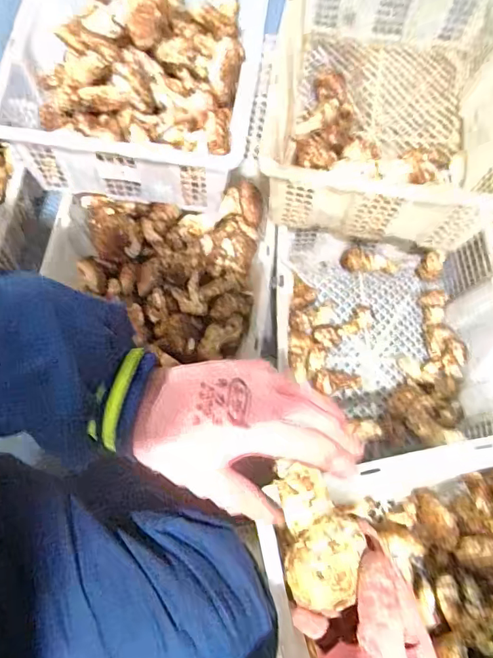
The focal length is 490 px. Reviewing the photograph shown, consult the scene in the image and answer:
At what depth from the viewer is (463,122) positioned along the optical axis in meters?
0.88

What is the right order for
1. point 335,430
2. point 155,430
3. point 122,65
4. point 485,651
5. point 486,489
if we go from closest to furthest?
point 155,430
point 485,651
point 486,489
point 122,65
point 335,430

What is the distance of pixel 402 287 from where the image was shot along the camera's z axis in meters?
0.94

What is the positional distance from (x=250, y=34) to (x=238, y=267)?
42.7cm

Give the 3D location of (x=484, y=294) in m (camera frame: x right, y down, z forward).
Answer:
(0.384, -0.056, 0.839)

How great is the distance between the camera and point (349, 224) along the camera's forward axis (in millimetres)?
771

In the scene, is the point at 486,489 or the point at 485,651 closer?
the point at 485,651

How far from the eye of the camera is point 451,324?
891 millimetres

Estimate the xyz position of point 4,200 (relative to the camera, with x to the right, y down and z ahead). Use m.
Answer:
(-0.393, -0.209, 0.778)

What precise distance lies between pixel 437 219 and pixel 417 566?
0.46 m

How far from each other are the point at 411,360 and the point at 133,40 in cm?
71.1

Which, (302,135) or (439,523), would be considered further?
(302,135)

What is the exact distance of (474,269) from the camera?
2.895 ft

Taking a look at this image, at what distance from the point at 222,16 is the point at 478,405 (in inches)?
31.19

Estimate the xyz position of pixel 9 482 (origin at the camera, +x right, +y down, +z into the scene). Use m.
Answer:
(-0.202, 0.130, 0.405)

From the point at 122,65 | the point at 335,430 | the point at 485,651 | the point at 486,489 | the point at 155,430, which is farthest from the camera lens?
the point at 335,430

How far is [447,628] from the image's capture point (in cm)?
53.5

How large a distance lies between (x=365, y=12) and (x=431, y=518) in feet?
2.75

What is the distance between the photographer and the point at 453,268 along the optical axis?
946 mm

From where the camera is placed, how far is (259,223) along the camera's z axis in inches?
34.03

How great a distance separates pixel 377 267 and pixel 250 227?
0.25m

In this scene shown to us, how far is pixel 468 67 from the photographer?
920mm

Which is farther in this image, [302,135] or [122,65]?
[302,135]
